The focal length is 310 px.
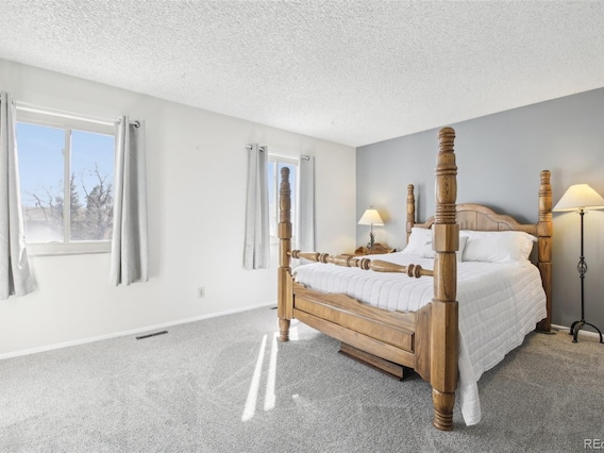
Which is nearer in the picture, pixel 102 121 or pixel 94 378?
pixel 94 378

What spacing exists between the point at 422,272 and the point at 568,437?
41.6 inches

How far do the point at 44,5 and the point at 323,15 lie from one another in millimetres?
1707

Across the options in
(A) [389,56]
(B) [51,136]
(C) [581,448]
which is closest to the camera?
(C) [581,448]

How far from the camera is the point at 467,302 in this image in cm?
189

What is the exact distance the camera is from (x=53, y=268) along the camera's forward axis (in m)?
2.82

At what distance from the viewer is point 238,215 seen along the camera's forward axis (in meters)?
3.92

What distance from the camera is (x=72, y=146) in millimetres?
2974

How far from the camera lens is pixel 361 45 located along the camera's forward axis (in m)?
2.28

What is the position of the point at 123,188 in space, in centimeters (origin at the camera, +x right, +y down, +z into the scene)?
(-168, -36, 302)

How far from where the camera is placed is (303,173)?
15.0 ft

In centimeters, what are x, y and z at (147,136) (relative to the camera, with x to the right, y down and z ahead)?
(-159, -93, 329)

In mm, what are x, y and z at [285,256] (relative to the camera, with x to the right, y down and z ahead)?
(-151, 287, 2968)

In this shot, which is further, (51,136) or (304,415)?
(51,136)

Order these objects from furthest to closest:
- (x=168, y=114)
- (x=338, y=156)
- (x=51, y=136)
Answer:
(x=338, y=156) > (x=168, y=114) > (x=51, y=136)

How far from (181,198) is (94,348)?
5.31ft

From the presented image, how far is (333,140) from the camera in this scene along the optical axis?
4.91m

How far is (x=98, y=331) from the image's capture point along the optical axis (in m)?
3.01

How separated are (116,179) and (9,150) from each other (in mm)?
747

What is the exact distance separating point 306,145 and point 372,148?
45.2 inches

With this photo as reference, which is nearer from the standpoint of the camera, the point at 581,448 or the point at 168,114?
the point at 581,448

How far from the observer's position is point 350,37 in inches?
86.5

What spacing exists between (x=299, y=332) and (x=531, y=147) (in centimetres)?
319
